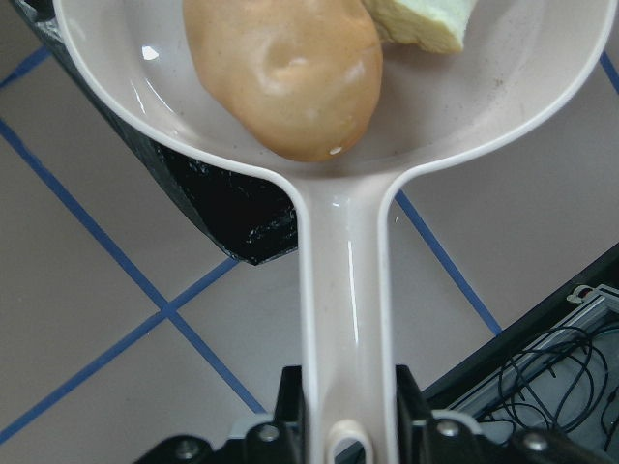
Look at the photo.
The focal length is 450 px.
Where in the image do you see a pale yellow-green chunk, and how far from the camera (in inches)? x=421, y=24, 7.5 inches
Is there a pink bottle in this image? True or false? false
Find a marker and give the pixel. marker not visible
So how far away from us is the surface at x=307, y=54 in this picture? 6.2 inches
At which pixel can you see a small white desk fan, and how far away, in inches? not in this picture
